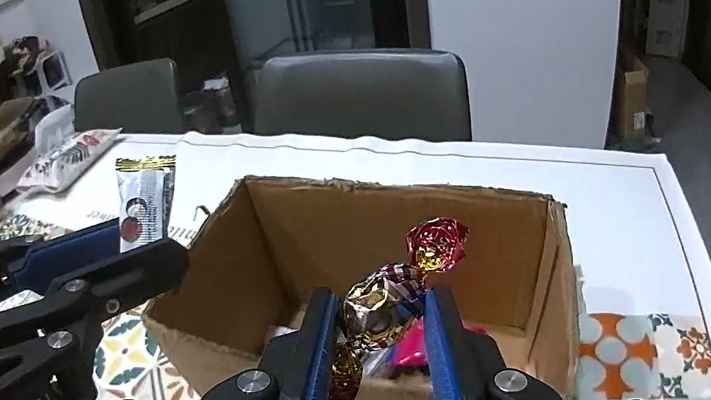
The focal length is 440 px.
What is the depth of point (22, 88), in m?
1.59
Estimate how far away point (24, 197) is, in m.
0.67
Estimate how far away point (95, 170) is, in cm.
71.4
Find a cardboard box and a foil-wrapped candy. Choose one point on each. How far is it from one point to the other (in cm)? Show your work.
Cardboard box: pixel (281, 238), depth ≈ 35.2 cm
Foil-wrapped candy: pixel (379, 308), depth ≈ 11.4 cm
Difference across the image ≈ 8.3 cm
Depth difference = 35.2 - 11.4 = 23.8 cm
Total distance = √(difference across the image² + depth difference²) = √(8.3² + 23.8²) = 25.2 cm
